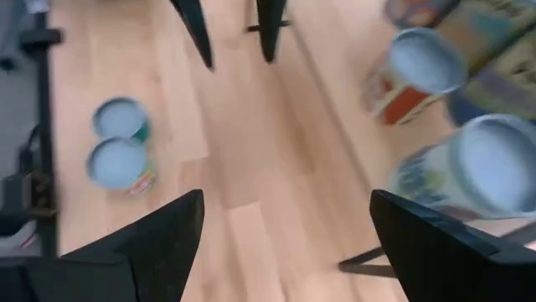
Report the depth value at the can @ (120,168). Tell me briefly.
Looks like 31.0 cm.
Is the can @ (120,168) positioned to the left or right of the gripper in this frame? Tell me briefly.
Left, no doubt.
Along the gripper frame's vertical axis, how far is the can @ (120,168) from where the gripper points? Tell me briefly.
Move the gripper 6.9 cm down.
